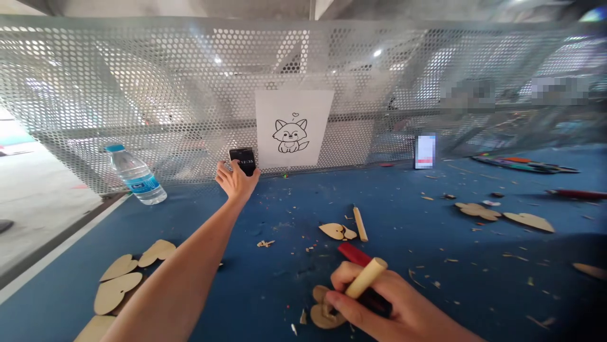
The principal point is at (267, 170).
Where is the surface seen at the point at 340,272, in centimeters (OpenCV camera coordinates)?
(8.4, 15.6, 17.3)

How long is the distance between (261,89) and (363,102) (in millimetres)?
300

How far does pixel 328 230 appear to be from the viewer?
0.32m

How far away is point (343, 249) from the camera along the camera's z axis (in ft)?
0.86

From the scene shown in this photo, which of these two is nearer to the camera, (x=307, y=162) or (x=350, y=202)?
(x=350, y=202)

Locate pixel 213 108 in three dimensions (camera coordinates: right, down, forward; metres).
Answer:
(-0.165, -0.253, 0.465)

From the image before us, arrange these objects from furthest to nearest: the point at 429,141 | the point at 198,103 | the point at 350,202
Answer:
the point at 429,141 → the point at 198,103 → the point at 350,202

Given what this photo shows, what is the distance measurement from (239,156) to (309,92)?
0.30 m

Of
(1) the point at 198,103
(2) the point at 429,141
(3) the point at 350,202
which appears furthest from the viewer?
(2) the point at 429,141

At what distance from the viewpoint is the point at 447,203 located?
393 millimetres

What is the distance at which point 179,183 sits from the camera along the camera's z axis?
0.55 meters

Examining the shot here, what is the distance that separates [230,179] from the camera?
0.41 metres

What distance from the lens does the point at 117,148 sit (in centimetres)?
35.5

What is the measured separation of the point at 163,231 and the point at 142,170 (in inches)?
8.05

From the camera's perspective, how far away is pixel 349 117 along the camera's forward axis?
460 millimetres

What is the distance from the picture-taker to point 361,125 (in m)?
0.49

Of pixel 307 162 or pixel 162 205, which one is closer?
pixel 162 205

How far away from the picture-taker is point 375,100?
1.441 feet

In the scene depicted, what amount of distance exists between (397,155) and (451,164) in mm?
211

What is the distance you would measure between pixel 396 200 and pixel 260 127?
46.0cm

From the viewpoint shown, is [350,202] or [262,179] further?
[262,179]

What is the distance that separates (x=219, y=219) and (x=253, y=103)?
1.225 feet

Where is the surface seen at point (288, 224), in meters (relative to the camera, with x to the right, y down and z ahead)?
(0.048, 0.163, 0.340)
